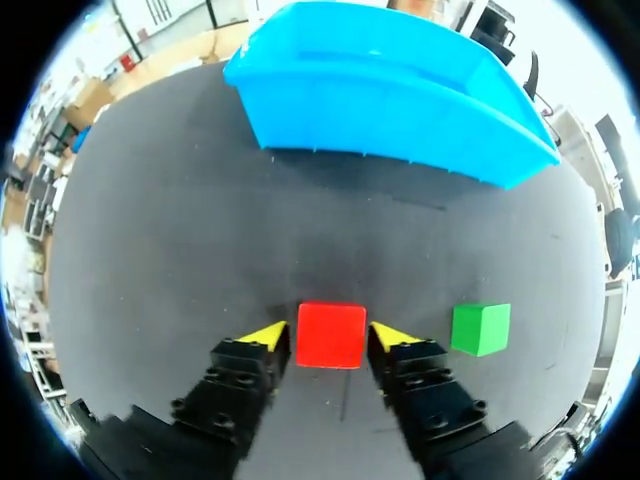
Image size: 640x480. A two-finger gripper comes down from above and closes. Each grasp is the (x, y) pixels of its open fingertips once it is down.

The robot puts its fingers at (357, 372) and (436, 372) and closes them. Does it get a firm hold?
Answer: No

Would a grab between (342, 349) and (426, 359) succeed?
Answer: No

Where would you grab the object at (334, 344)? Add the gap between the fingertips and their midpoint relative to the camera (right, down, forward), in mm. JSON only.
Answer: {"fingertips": [[280, 325], [376, 327]], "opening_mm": 52, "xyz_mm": [0, 44, 106]}

